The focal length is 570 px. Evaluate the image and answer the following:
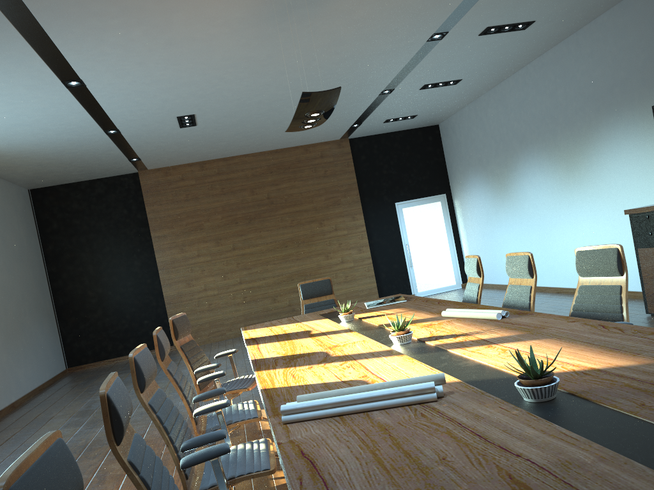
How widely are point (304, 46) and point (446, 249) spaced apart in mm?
7301

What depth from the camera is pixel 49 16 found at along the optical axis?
4585 millimetres

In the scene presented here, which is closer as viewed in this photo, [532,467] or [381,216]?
[532,467]

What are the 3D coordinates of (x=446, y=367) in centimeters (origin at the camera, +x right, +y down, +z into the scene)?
(55, 44, 260)

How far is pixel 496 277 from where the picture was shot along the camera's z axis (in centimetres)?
1140

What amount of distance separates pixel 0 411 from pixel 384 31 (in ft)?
23.4

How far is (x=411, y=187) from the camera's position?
12547 millimetres

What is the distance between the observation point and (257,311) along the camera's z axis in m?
11.8

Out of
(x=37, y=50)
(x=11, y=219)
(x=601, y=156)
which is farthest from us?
(x=11, y=219)

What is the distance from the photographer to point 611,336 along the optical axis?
8.44 feet

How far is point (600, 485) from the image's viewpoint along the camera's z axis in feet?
4.15

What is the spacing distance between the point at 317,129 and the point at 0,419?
23.1 feet

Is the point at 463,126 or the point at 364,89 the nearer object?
the point at 364,89

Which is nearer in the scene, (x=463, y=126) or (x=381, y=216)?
(x=463, y=126)

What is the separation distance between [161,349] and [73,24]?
3.02 metres

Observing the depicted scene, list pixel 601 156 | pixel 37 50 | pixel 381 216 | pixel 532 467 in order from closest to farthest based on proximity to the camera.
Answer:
pixel 532 467
pixel 37 50
pixel 601 156
pixel 381 216

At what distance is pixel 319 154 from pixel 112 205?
14.3 ft

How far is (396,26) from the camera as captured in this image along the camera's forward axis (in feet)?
20.5

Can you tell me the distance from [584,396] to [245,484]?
257 centimetres

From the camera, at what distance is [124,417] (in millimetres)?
1972

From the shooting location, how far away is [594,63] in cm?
752

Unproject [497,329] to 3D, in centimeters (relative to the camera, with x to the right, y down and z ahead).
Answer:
(97, 33, 324)

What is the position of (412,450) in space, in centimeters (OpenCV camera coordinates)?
(26, 53, 168)
